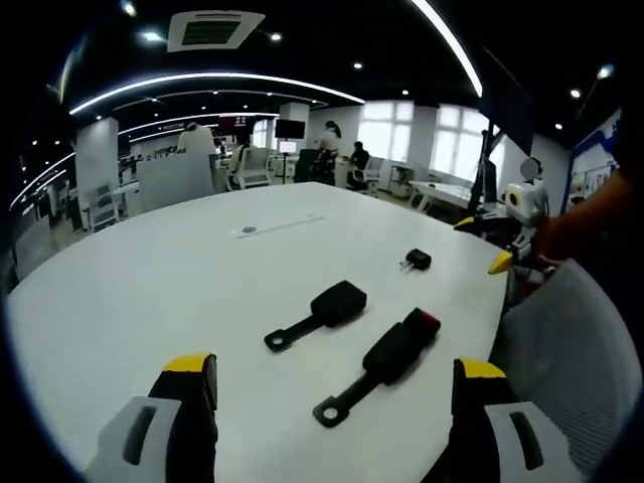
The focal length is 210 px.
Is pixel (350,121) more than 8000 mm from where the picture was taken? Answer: No.
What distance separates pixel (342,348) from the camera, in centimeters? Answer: I'd estimate 24.6 cm.
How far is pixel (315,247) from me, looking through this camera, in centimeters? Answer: Its depth is about 47.4 cm.
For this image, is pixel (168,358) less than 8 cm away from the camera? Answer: No.
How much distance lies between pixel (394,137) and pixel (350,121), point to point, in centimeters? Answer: About 144.4 cm, straight-line.
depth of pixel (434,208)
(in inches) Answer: 89.4 in.
